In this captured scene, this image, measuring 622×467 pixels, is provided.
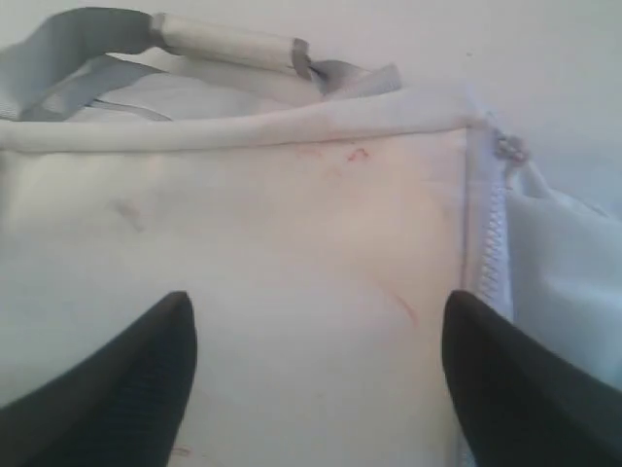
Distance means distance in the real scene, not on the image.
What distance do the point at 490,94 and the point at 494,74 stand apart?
16 mm

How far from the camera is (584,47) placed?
0.329 m

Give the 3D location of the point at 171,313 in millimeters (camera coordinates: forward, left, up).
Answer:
(105, 30, -22)

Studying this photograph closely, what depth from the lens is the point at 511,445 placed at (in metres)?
0.084

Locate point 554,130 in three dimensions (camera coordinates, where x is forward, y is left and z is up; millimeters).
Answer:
(319, -161, 53)

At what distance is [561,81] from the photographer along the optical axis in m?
0.327

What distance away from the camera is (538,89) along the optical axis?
1.078ft

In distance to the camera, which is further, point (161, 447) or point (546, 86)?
point (546, 86)

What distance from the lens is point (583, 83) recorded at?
1.059 ft

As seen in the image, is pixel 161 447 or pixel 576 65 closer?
pixel 161 447

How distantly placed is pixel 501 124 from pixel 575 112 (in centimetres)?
4.7

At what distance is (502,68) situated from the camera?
0.339 meters

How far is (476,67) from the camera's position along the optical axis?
343 millimetres

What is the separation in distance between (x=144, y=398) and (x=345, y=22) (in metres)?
0.348

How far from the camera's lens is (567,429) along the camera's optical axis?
0.216 feet

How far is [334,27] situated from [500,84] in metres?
0.134

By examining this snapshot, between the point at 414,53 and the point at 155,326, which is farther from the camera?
the point at 414,53

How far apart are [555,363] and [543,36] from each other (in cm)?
31.8

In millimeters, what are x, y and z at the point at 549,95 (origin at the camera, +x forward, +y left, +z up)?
(326, -162, 78)

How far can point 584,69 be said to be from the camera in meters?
0.325
